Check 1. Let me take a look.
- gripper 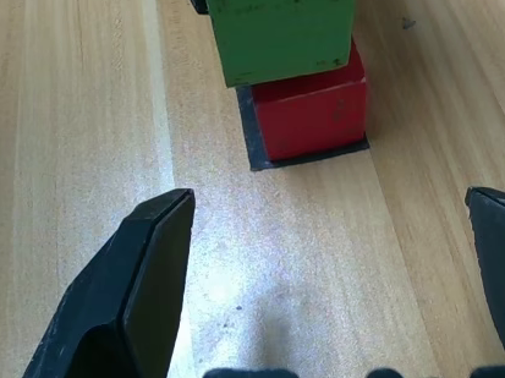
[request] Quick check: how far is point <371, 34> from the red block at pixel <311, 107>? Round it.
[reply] Around 3 inches, point to point.
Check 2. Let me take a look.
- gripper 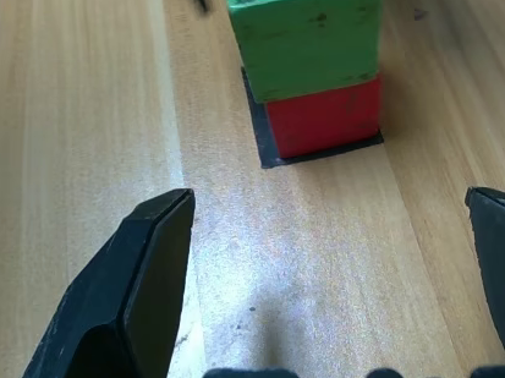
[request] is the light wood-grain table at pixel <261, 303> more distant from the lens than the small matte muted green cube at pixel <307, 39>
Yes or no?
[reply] yes
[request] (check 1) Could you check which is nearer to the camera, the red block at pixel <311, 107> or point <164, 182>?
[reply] The red block at pixel <311, 107>, by the look of it.
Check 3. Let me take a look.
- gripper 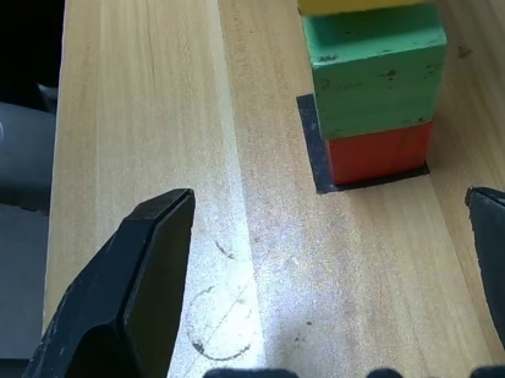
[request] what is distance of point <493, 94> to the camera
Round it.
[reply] Around 8 inches.
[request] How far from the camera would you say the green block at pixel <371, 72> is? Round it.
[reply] I'd say 6 inches.
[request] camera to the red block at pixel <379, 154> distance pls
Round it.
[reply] Maybe 7 inches.
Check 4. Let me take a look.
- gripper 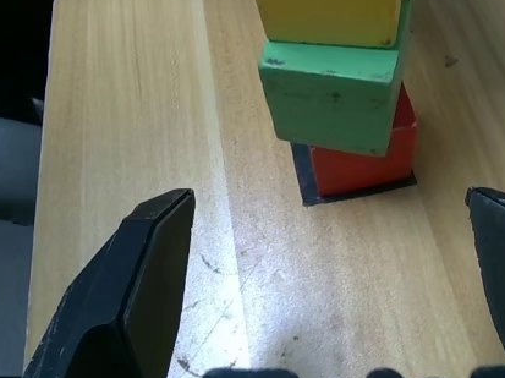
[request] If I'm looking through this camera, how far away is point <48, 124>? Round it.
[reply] Somewhere near 10 inches.
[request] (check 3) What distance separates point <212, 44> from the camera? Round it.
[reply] Maybe 10 inches.
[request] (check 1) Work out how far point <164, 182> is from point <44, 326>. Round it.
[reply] Somewhere around 3 inches.
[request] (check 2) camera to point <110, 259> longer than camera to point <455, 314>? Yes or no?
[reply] no
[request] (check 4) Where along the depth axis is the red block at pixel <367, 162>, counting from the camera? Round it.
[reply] It's about 7 inches away.
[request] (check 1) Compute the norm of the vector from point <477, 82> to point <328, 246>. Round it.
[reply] roughly 4 inches
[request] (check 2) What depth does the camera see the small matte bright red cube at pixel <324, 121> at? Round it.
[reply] Roughly 7 inches from the viewpoint.
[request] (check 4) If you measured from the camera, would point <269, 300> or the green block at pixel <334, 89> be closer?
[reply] It's the green block at pixel <334, 89>.
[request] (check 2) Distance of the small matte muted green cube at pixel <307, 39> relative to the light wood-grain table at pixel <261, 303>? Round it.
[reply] About 3 inches apart.
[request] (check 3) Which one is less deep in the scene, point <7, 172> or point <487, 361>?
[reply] Point <487, 361> is the nearer one.
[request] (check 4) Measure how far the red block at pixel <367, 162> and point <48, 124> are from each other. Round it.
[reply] They're about 7 inches apart.
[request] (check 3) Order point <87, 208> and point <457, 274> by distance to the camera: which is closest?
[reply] Should be point <457, 274>.
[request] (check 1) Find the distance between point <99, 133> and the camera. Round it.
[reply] Looks like 8 inches.
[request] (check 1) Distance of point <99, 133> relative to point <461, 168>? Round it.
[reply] Just about 6 inches.
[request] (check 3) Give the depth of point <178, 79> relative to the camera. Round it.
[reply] Its depth is about 10 inches.
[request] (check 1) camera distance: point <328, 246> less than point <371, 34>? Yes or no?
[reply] yes
